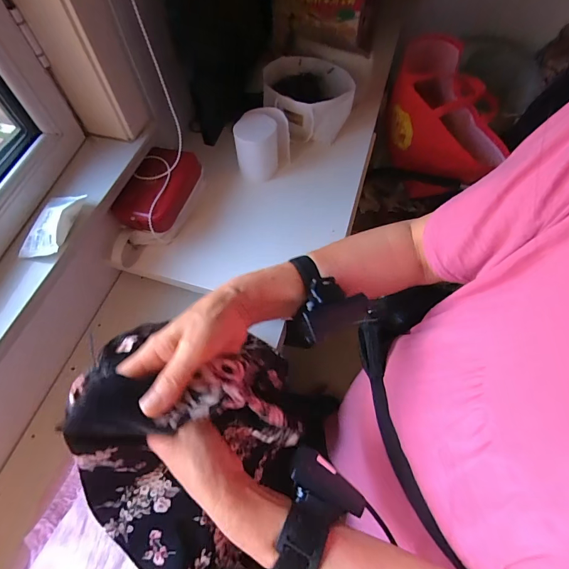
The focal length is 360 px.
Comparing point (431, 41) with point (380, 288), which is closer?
point (380, 288)

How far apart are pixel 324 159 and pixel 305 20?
0.36 m

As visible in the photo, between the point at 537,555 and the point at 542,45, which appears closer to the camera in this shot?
the point at 537,555

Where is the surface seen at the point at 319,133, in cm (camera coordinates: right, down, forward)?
(8.4, -37.9, 85.9)

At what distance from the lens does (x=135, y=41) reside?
61.1 cm

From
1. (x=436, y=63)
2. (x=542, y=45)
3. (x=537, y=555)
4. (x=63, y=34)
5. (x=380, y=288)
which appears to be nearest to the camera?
(x=537, y=555)

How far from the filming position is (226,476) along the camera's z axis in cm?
32.9

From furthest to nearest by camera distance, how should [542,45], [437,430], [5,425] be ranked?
[542,45] > [5,425] > [437,430]

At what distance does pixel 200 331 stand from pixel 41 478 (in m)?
0.59

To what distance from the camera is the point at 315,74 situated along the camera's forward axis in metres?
0.84

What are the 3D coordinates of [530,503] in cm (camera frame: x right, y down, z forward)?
(15.6, 13.7, 25.0)

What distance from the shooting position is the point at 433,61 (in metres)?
0.85

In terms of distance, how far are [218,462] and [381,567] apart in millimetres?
151

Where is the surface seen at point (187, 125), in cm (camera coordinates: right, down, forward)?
(-26.4, -43.4, 91.5)

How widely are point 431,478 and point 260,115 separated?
0.69 metres

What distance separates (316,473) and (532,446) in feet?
0.58

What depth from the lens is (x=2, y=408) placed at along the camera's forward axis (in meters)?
0.64

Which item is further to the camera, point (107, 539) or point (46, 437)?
point (46, 437)

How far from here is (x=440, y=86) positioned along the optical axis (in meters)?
0.88

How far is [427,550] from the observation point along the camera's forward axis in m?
0.35

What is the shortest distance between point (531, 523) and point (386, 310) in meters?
0.25

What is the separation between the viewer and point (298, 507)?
0.33 m

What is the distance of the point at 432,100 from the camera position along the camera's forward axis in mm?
905
